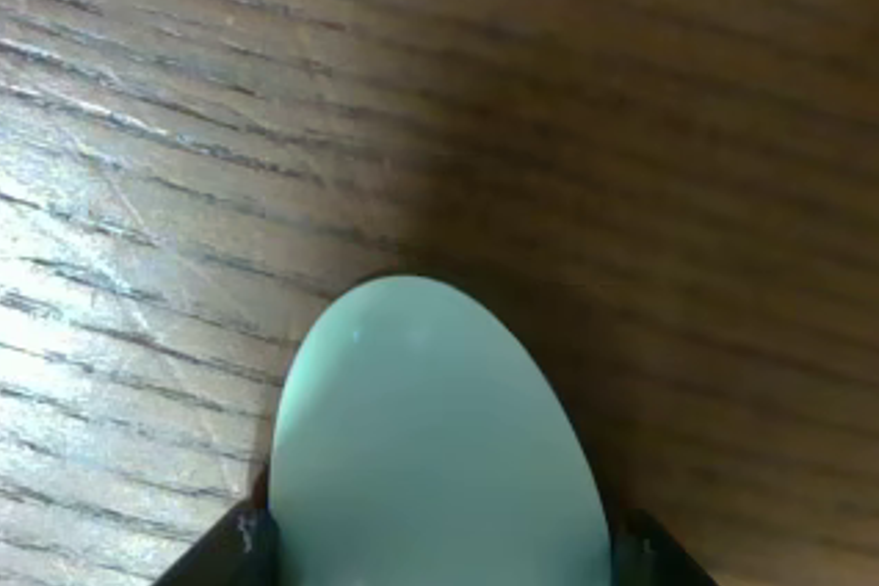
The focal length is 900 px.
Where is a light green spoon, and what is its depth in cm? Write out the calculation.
Pixel: (432, 487)
Endpoints: (275, 514), (601, 514)
Span in the image = 601 - 275 = 326 px
Real span ~ 3.2 cm
Depth = focal length * real span / span in the image = 900 * 3.2 / 326 = 8.8 cm
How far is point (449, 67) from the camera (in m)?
0.081
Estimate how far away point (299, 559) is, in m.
0.088
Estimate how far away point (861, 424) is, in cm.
9.3
